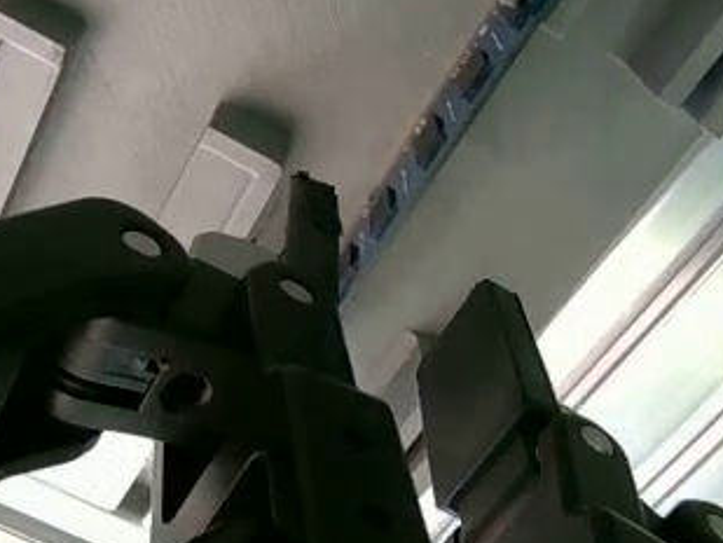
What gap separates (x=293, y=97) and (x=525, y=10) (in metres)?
0.05

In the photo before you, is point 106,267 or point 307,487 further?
point 106,267

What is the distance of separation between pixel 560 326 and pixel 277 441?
0.485 ft

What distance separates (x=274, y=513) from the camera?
0.277 feet

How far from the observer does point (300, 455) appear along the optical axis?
84 mm

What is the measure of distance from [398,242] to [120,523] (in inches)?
4.74

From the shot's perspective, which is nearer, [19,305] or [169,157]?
[19,305]

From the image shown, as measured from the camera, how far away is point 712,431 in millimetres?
241

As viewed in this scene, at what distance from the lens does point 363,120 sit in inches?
7.67

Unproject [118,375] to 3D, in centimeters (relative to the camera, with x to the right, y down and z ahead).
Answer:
(-2.9, 1.2, 10.9)

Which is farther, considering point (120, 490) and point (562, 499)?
point (120, 490)

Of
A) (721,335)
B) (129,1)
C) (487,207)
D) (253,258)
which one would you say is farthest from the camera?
(721,335)

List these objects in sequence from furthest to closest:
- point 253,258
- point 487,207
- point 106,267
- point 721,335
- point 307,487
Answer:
point 721,335
point 487,207
point 253,258
point 106,267
point 307,487

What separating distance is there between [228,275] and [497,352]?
0.05 metres

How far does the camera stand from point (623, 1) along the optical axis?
0.18 metres

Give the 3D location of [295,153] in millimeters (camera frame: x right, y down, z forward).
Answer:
(-14, -25, 198)

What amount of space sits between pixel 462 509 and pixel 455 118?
0.263 feet

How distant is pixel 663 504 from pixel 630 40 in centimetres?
13.1

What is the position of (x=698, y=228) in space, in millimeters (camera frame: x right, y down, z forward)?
(76, -10, 214)

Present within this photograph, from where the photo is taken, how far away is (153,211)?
203mm

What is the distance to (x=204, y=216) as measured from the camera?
0.20m

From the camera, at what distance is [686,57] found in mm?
170

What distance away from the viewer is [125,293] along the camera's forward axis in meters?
0.10
